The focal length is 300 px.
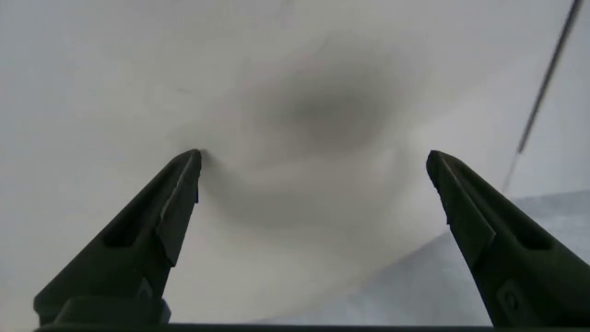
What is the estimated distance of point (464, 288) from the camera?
1.904ft

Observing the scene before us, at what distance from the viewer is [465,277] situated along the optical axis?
1.932ft
